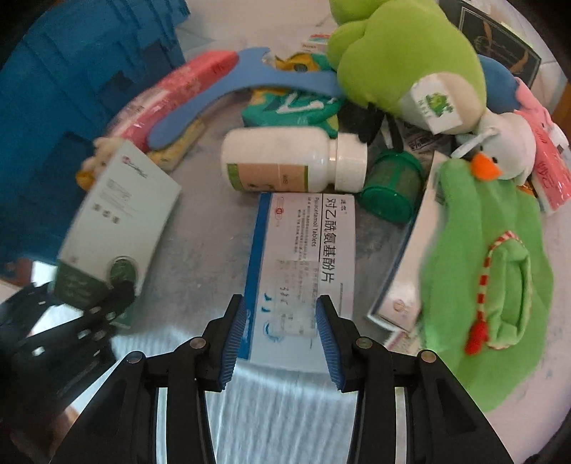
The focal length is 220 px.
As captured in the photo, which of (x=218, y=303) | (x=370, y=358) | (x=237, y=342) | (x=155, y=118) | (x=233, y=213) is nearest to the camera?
(x=370, y=358)

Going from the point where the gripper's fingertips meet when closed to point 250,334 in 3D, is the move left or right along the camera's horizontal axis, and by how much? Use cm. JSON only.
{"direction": "left", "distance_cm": 2.2}

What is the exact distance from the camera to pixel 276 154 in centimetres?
14.4

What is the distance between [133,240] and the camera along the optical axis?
15.4 centimetres

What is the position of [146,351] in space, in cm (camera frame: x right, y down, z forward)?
(-12.6, 10.1, 15.7)

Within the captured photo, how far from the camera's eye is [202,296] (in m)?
0.17

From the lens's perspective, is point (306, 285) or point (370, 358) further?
point (306, 285)

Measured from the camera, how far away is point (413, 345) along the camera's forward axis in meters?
0.10

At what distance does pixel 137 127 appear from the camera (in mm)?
209

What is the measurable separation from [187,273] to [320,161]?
14.0 centimetres

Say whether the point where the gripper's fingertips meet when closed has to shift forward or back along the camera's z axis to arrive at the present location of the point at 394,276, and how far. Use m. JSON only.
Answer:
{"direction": "back", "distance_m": 0.021}

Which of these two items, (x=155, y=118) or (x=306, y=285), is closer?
(x=306, y=285)

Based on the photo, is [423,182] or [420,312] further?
[423,182]

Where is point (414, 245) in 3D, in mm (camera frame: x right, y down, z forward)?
(76, 1, 110)

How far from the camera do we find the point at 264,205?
16.6 cm

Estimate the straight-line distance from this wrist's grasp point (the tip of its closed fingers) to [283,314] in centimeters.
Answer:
1.5

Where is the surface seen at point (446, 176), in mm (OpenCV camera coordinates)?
(108, -44, 110)

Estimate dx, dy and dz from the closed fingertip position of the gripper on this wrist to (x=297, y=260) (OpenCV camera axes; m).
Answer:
(0.009, -0.025, 0.020)

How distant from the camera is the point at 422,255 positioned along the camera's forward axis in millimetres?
107

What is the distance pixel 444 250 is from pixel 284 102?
0.657 ft

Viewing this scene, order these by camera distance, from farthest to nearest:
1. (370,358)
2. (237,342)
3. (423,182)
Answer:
(423,182), (237,342), (370,358)

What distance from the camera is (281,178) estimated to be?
15.0 cm

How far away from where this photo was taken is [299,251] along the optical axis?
15.1 centimetres

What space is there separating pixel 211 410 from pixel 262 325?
0.298ft

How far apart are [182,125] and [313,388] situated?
0.30 meters

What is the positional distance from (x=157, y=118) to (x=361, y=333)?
1.077 ft

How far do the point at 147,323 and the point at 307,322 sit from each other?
14.6 centimetres
